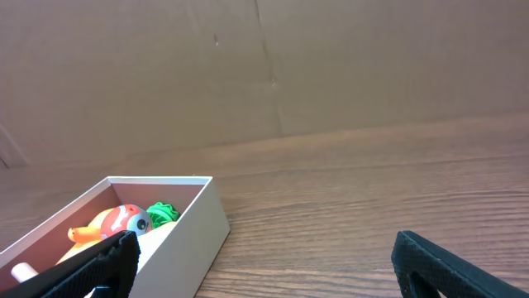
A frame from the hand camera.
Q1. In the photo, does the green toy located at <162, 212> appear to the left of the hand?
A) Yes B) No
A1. A)

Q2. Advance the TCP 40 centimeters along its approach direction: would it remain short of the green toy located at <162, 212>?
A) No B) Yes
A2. A)

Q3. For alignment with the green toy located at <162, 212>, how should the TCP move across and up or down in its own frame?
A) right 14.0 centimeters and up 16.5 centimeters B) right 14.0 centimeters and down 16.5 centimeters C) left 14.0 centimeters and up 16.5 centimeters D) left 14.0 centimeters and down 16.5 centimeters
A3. D)

